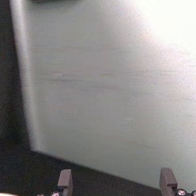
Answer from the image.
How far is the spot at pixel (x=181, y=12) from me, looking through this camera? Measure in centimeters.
About 62.2 cm.
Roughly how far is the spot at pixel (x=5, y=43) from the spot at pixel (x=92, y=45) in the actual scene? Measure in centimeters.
They're about 36.4 cm apart.
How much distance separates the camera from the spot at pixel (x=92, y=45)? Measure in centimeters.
That's 79.0 cm.
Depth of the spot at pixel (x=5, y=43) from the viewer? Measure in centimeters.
Close to 88.3 cm.
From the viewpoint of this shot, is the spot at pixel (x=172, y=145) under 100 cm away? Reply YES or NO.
YES
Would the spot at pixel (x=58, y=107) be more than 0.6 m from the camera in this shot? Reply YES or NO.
YES
